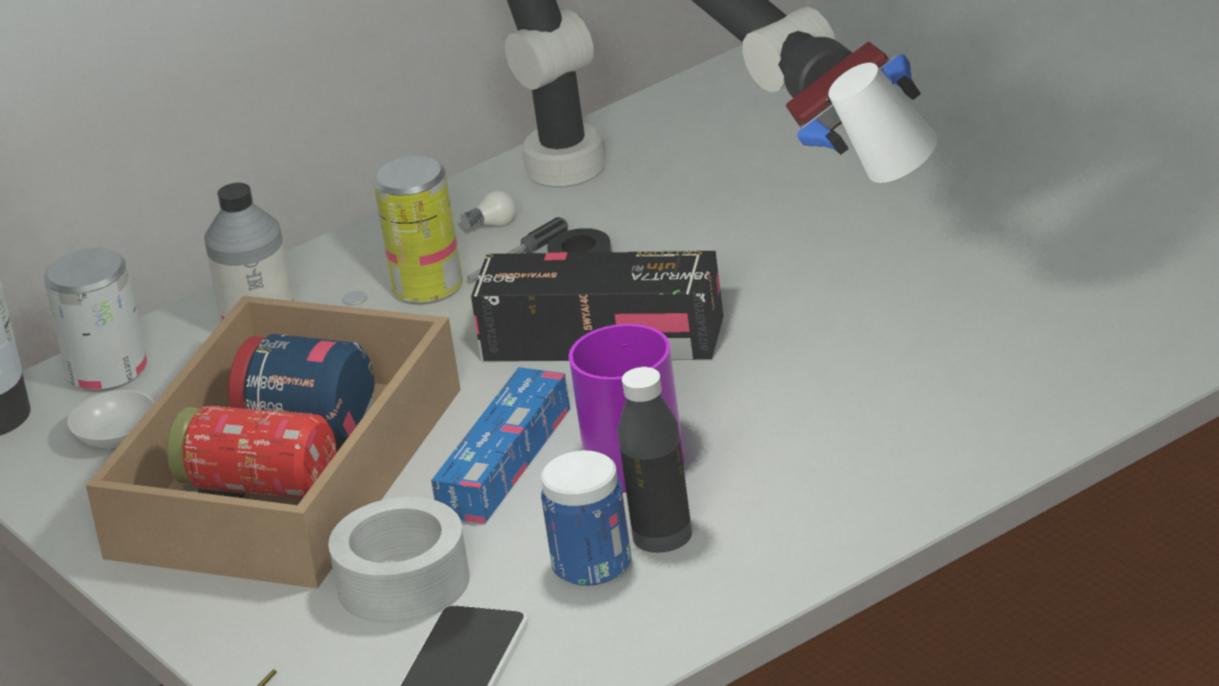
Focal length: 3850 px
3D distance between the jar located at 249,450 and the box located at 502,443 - 0.7 ft
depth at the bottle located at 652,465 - 10.1 ft
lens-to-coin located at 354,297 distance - 11.5 ft
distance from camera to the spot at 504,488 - 10.5 ft
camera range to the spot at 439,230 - 11.4 ft
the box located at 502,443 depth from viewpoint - 10.6 ft
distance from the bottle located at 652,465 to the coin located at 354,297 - 1.8 ft
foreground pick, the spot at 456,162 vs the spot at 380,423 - the spot at 380,423
